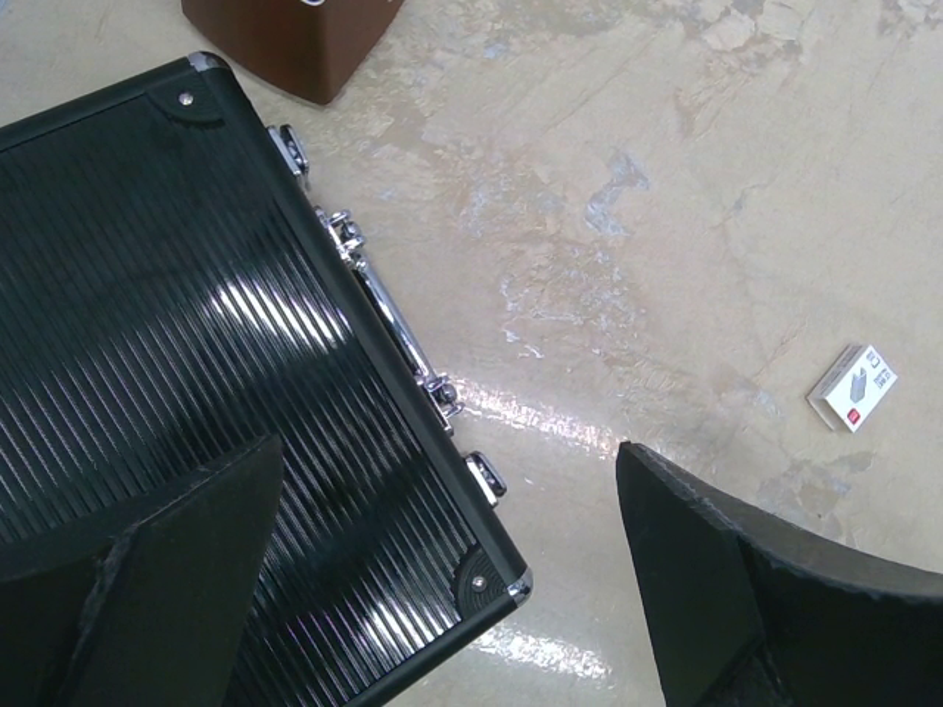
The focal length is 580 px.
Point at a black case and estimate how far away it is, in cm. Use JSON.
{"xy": [184, 312], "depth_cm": 24.3}
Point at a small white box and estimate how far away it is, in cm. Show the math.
Pixel: (849, 391)
Edges: (825, 421), (878, 356)
Apparent size = √((878 - 825)² + (421 - 356)²) = 84 px
Actual size ≈ 5.6 cm
Distance = focal length × actual size / apparent size = 580 × 5.6 / 84 = 38.7 cm
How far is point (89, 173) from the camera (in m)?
0.239
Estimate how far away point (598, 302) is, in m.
0.351
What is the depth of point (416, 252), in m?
0.331
